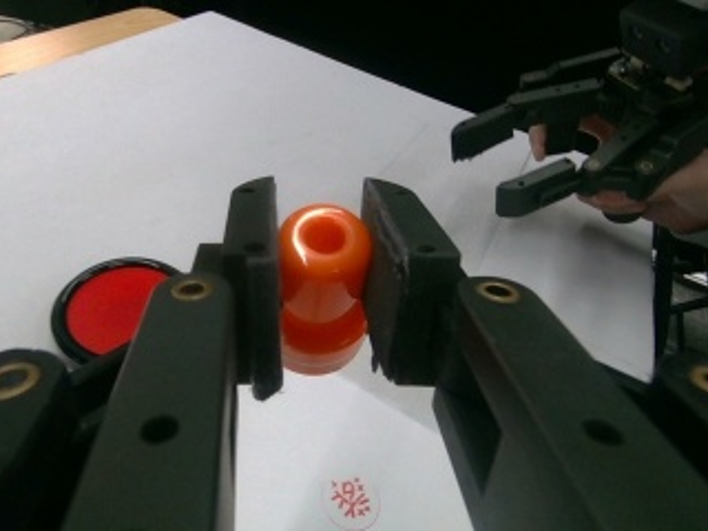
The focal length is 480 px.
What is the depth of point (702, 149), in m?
0.251
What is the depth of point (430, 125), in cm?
44.3
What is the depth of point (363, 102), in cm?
45.6
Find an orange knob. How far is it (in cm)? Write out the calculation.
Position in the image: (321, 233)
Edge pixels: (325, 204), (325, 372)
Size in pixels = 372 − 204 = 168 px
Actual size ≈ 3.7 cm
Depth = focal length × actual size ÷ size in pixels = 480 × 3.7 ÷ 168 = 10.6 cm
